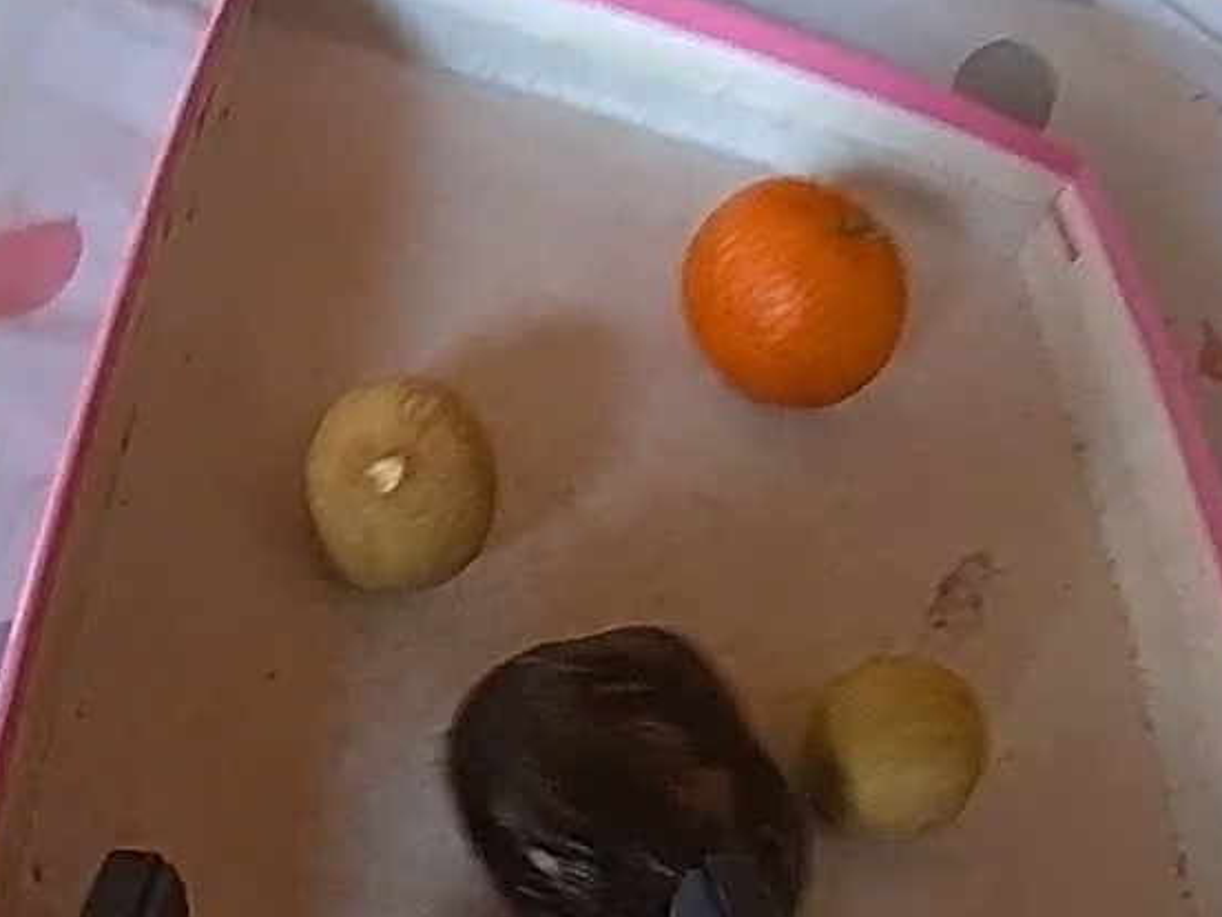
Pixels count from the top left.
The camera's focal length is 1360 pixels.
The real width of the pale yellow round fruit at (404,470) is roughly 2.5 cm.
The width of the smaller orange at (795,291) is 3.9 cm.
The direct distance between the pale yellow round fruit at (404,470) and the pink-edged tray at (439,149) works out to 9.9 cm.
